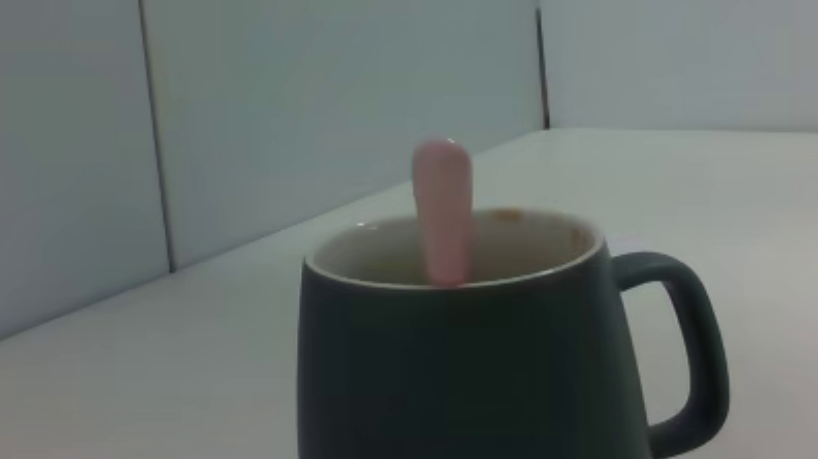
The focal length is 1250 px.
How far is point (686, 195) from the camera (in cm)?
70.0
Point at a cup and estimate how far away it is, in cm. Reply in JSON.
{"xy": [480, 414], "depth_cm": 29.6}
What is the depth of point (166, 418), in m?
0.47
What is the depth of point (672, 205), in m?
0.68
